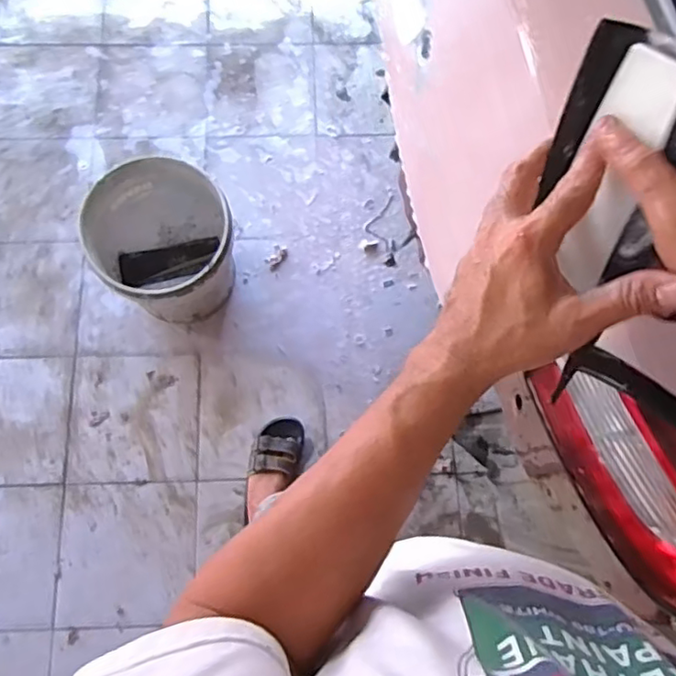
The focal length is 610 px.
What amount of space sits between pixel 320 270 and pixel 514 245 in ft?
3.87

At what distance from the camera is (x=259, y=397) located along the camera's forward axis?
145.3cm

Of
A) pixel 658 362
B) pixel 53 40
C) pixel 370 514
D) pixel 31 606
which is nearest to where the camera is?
pixel 370 514

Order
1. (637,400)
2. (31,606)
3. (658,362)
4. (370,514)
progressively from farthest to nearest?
(31,606) → (637,400) → (658,362) → (370,514)

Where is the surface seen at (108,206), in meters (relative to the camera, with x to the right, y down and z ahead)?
(-0.507, -0.290, 1.330)

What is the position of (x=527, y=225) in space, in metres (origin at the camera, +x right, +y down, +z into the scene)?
(0.115, -0.068, 0.373)

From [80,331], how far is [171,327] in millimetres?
230

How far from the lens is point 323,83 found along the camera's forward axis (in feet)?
5.49

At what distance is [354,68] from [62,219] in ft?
2.91

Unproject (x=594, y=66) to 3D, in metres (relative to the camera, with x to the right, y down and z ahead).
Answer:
(0.159, -0.169, 0.380)

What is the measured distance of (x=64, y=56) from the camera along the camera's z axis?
164.7 cm

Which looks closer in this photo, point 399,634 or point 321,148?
point 399,634

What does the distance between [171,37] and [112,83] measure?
21.3cm

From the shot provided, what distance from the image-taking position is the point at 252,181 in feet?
5.24

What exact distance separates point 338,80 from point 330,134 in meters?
0.17

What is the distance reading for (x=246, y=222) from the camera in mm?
1556

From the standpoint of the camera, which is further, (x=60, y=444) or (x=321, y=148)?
(x=321, y=148)

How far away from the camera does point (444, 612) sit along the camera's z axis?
14.16 inches

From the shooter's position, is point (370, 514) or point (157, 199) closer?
point (370, 514)

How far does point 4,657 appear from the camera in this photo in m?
1.29

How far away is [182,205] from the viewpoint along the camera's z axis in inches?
54.09

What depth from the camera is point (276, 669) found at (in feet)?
1.01

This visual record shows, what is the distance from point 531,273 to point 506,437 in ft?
2.70
